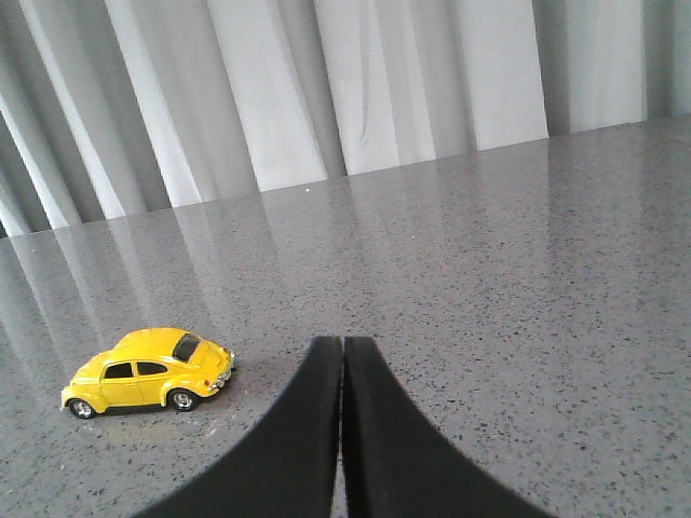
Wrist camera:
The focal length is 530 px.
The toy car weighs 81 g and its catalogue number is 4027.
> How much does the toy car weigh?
The toy car weighs 81 g.
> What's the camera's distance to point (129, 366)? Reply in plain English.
Maybe 0.324m.
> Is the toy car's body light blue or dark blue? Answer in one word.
Yellow
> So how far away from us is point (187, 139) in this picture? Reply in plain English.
Around 0.747m.
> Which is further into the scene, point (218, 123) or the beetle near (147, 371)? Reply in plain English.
Point (218, 123) is further.
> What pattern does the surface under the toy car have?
It has a fine speckled pattern of light and dark grains.
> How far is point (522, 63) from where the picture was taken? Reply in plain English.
I'd estimate 0.672m.
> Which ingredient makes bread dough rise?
Yeast
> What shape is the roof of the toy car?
The roof is rounded, curving down towards both ends of the car.
